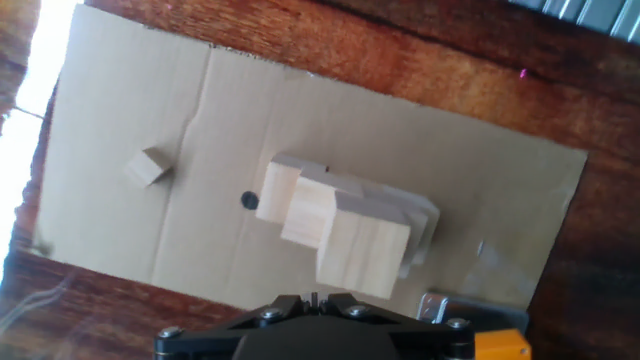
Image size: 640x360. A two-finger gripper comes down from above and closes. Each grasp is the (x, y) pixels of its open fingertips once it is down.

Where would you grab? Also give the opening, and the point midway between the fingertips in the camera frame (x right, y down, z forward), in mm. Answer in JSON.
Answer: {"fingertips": [[138, 150], [167, 179]], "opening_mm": 44, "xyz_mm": [-187, -12, 499]}

